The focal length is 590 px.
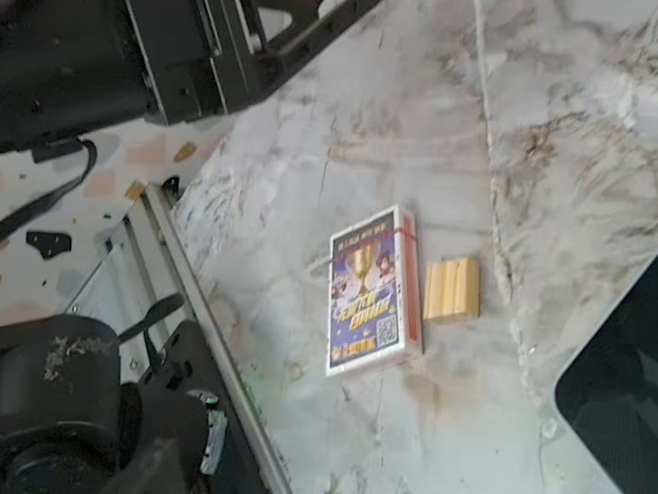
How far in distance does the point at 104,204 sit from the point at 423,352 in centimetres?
45.0

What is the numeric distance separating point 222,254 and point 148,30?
33.4 centimetres

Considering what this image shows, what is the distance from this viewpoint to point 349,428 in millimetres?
375

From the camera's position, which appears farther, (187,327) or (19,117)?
(187,327)

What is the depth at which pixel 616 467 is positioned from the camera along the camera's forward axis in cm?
25.0

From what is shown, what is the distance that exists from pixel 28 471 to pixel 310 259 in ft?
0.63

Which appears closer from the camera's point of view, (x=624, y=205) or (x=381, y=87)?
(x=624, y=205)

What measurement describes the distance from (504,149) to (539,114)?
30 millimetres

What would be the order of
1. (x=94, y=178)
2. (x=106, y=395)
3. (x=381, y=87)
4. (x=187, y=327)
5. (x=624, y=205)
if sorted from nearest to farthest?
(x=624, y=205), (x=106, y=395), (x=381, y=87), (x=187, y=327), (x=94, y=178)

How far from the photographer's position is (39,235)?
2.223ft

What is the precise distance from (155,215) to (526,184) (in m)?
0.42

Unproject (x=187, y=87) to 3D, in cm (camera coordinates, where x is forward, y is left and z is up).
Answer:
(22.3, 5.0, 5.5)

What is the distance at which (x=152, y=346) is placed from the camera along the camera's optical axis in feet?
1.69

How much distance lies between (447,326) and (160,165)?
0.44 meters

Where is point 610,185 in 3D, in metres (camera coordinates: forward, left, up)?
(0.297, -0.152, 0.030)

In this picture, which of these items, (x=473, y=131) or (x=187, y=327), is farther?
(x=187, y=327)

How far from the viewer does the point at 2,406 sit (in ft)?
1.14

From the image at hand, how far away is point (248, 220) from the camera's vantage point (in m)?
0.53

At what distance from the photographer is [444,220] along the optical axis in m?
0.37

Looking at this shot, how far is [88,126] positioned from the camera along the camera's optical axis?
0.809 feet

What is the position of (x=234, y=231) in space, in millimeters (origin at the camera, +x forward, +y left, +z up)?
(538, 76, 16)

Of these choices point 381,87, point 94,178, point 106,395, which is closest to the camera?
point 106,395

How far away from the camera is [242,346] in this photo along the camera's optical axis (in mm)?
475
